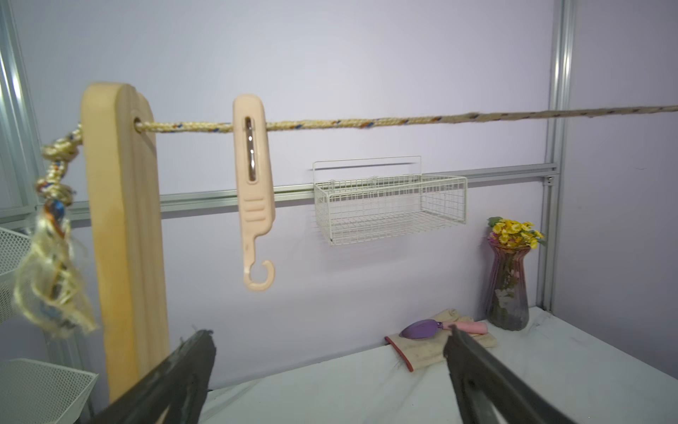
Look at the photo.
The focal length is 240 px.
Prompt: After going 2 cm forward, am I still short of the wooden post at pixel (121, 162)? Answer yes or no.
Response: yes

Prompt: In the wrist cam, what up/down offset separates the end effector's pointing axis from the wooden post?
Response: 6 cm up

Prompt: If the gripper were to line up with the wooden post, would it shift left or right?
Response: left

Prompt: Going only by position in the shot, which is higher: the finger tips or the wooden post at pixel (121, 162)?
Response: the wooden post at pixel (121, 162)

